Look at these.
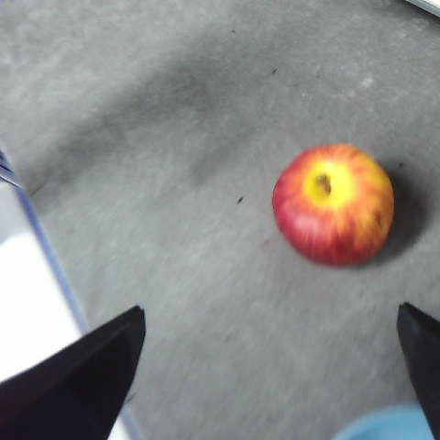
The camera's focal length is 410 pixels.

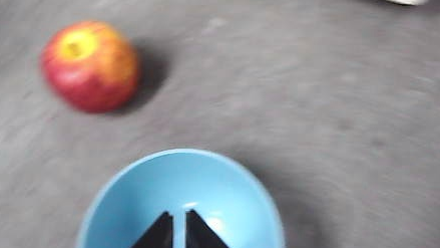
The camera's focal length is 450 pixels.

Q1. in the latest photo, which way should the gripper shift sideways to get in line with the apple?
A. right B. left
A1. B

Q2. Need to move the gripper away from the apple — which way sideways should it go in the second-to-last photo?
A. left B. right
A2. A

